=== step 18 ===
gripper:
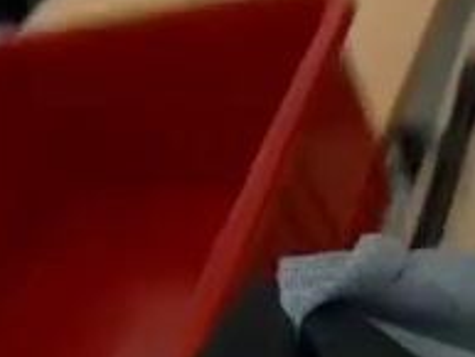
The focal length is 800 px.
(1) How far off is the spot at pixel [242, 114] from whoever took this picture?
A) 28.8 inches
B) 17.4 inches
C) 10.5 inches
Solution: A
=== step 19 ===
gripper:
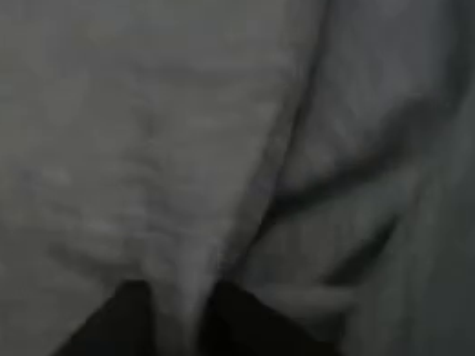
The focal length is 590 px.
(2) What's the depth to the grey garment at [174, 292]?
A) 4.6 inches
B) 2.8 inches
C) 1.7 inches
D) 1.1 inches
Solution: A
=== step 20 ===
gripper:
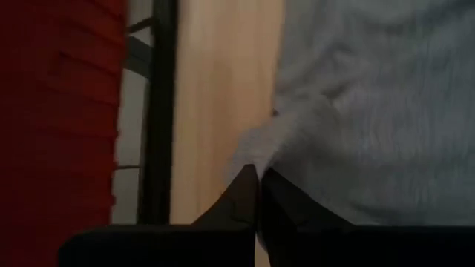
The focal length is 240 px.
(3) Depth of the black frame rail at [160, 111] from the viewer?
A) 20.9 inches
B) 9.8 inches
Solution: B
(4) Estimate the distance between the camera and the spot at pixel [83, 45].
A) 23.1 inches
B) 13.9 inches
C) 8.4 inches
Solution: C
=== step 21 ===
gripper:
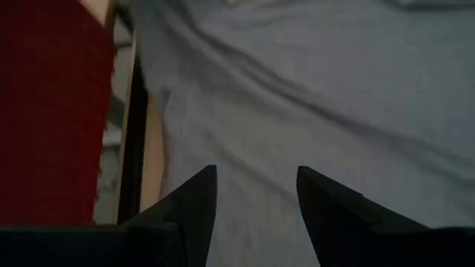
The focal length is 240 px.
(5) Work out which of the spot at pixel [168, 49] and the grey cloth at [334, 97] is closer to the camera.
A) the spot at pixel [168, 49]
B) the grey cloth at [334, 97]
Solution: B
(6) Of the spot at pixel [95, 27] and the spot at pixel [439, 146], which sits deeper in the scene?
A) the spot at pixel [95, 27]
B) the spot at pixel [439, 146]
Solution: A
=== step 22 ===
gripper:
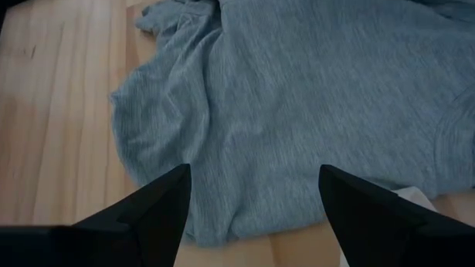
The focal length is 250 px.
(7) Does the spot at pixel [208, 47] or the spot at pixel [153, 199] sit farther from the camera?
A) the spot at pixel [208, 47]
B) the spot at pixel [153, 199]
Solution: A
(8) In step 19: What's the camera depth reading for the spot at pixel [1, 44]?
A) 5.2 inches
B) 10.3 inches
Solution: A
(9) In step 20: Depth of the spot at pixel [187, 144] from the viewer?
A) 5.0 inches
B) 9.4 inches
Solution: B
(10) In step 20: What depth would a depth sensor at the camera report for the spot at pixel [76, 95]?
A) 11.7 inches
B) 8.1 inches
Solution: B
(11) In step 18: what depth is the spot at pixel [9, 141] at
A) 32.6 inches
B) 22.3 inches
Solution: A
